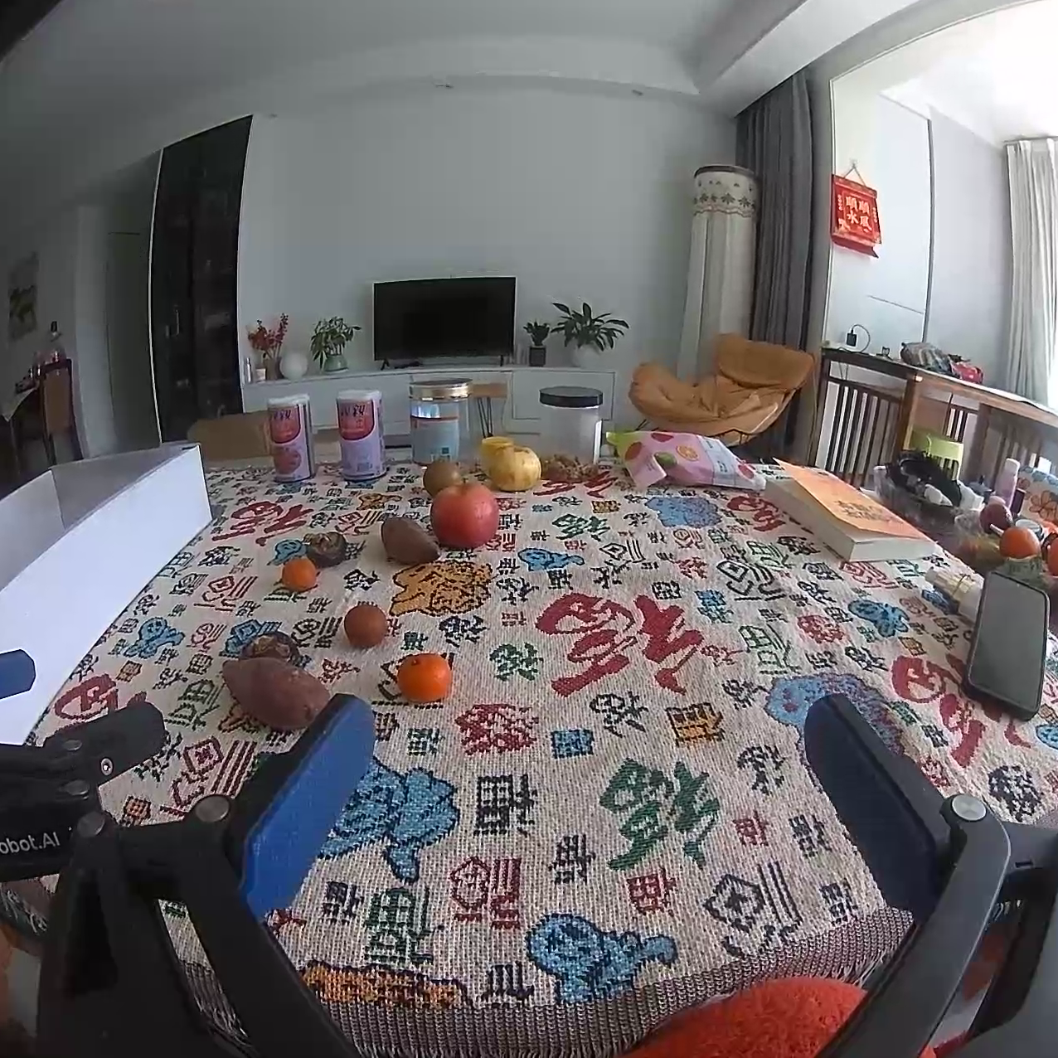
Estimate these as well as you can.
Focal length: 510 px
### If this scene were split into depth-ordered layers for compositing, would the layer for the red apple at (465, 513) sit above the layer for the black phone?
No.

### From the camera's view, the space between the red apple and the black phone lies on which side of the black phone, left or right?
Left.

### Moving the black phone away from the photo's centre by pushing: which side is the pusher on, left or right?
Left.

